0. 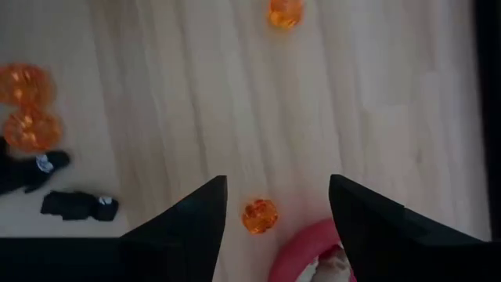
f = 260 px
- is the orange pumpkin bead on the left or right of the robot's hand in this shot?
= left
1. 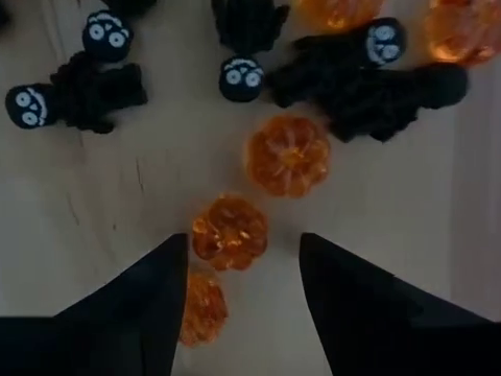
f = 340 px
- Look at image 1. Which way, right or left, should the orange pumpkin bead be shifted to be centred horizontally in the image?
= left
